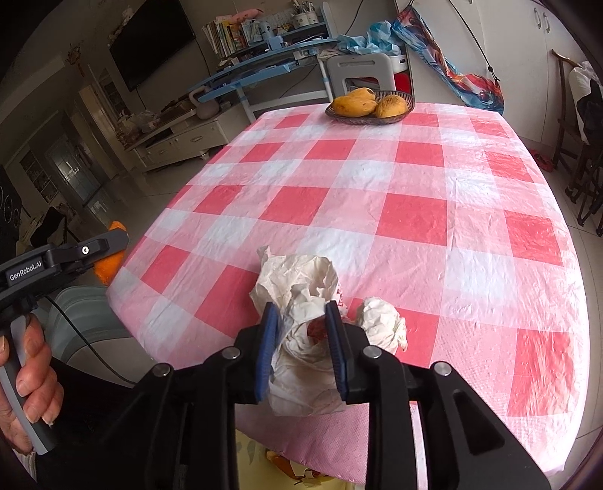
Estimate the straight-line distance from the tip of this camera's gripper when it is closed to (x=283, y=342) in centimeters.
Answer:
3.1

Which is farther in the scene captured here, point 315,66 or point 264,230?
point 315,66

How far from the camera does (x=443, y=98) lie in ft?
2.537

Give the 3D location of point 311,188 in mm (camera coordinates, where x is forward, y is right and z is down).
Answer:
(229, 10, -66)

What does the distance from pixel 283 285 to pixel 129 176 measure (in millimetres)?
3606

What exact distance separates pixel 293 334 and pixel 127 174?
395.0 cm

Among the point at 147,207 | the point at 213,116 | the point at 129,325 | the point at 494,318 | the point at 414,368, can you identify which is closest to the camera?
the point at 414,368

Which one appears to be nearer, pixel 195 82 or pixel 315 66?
pixel 315 66

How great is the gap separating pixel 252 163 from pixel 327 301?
0.251m

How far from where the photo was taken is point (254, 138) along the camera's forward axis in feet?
1.204

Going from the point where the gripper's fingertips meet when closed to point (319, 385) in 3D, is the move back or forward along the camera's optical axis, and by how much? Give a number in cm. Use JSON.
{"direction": "back", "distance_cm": 4.1}

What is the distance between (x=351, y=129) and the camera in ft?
0.965

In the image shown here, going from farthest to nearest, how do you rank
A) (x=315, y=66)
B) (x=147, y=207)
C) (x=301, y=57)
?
1. (x=147, y=207)
2. (x=315, y=66)
3. (x=301, y=57)

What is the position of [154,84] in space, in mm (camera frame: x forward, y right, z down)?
(1462, -1436, -1641)

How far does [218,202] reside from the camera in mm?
265

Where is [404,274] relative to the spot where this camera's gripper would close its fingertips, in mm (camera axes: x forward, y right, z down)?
(11, 66, -23)

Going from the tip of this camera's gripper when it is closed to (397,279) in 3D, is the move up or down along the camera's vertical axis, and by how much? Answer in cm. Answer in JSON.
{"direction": "up", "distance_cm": 2.0}

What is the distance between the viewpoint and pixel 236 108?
1.309 metres

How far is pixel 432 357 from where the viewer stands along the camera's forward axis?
4.02 inches

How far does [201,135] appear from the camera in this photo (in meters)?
1.382

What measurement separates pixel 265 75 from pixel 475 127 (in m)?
0.888

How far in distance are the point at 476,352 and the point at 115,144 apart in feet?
13.878

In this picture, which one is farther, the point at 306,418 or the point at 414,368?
the point at 306,418

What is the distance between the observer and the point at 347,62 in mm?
807

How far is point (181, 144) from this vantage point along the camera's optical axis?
154.7 centimetres

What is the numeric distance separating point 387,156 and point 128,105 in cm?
311.1

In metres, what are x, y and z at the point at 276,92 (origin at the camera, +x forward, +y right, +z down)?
(1.291, -0.167, -1.085)
